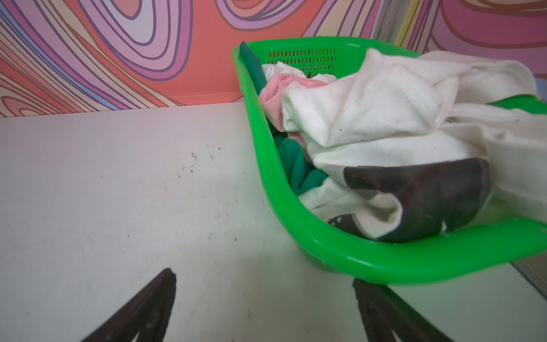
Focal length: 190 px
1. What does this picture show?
It shows a green plastic basket piled with crumpled cloth on a white surface, in front of a colorful swirl-patterned backdrop, seen from a robot gripper's viewpoint.
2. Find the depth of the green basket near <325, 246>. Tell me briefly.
About 85 mm from the camera.
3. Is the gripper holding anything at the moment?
No, the gripper's dark fingers are open and nothing is between them.
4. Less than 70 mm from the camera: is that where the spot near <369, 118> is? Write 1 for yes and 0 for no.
0
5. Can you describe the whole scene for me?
A bright green plastic basket full of crumpled fabric, mostly white with some pink, dark green and black, sits on the right side of a pale surface. Behind it is a colorful backdrop with swirling lines in orange, purple and white. Two dark gripper fingers poke in at the bottom, and the left part of the surface is mostly empty apart from a few small dark specks.
